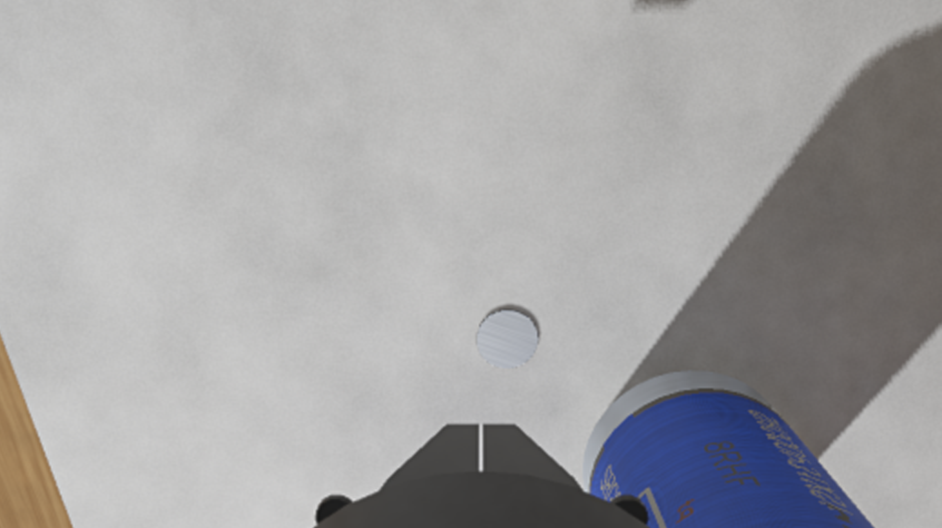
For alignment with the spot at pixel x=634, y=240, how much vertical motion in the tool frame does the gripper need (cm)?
2.1 centimetres up.
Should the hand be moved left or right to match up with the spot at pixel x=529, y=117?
Right.
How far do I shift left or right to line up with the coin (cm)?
0.8 centimetres to the right.
